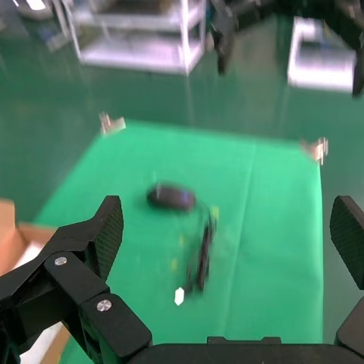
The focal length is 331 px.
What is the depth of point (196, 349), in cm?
7.0
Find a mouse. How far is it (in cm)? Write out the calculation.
Position in the image: (171, 197)
Edge pixels: (147, 192), (196, 202)
Size in pixels = sqrt((196 - 147)^2 + (202 - 192)^2) = 50 px
True size: about 10.3 cm
Distance = focal length * true size / size in pixels = 331 * 10.3 / 50 = 68.2 cm
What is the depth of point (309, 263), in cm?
59.4
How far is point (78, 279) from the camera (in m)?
0.096
